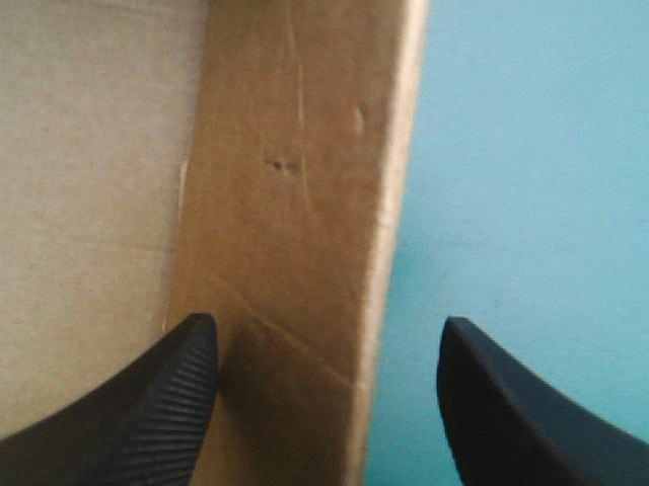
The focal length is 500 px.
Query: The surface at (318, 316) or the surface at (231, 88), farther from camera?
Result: surface at (231, 88)
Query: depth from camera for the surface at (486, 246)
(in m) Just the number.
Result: 0.187
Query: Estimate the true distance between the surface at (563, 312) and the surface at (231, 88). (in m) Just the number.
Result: 0.145
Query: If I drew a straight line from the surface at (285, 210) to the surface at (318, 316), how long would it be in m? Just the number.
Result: 0.025
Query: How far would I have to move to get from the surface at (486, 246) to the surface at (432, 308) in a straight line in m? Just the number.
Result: 0.030
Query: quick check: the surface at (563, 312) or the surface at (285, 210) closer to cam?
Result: surface at (285, 210)
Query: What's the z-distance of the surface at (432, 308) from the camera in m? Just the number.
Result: 0.189
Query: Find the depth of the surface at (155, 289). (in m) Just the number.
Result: 0.183
